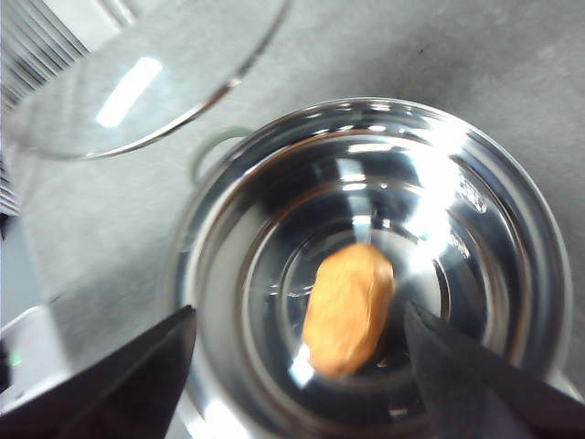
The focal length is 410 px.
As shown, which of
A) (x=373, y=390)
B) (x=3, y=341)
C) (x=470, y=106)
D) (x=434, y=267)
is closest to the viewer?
(x=373, y=390)

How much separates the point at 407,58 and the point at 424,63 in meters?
0.021

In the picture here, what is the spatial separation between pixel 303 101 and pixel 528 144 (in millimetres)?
234

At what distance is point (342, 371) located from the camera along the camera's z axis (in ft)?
0.875

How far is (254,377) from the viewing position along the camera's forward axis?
0.290m

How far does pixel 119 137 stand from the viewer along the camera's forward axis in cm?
51.9

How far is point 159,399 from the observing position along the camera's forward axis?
0.098 meters

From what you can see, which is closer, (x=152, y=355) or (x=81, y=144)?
(x=152, y=355)

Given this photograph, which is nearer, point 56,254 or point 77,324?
point 77,324

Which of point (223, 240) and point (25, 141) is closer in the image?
point (223, 240)

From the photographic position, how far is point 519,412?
0.071m

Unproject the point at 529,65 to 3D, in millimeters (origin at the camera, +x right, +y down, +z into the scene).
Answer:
(231, -154, 419)

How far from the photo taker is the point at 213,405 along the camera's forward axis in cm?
23.9

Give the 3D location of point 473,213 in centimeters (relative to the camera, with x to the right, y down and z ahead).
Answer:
(11.6, -0.3, 27.9)

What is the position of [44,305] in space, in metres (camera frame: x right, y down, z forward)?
(-0.279, 0.095, 0.452)

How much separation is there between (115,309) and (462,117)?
40.2cm

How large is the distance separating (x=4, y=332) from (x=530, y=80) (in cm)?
61.2

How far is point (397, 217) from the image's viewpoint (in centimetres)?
34.0

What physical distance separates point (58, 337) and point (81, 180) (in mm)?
186

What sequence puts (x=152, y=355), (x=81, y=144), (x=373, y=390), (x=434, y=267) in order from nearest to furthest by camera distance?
(x=152, y=355) → (x=373, y=390) → (x=434, y=267) → (x=81, y=144)

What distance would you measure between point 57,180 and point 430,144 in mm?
460

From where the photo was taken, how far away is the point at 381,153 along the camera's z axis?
0.299 metres

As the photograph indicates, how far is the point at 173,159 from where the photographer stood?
1.591 ft
